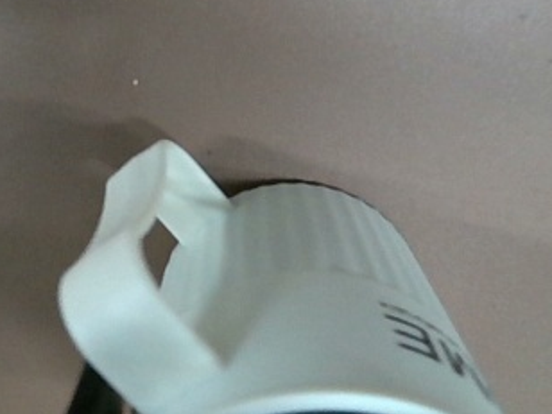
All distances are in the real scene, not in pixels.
How far from the spot at (452, 43) is the spot at (167, 43)? Answer: 7.3cm
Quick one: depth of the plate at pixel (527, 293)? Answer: plate not visible
Please identify which of the cup at pixel (309, 389) and the spot at (190, 43) is nearest the camera. Answer: the cup at pixel (309, 389)
